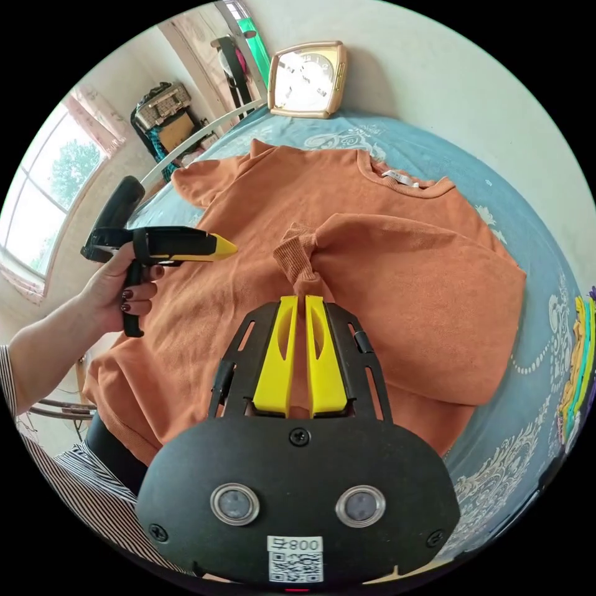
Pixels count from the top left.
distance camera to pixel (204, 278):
0.290 m
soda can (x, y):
soda can not found
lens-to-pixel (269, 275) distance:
0.257 m
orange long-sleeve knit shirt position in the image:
(260, 204)
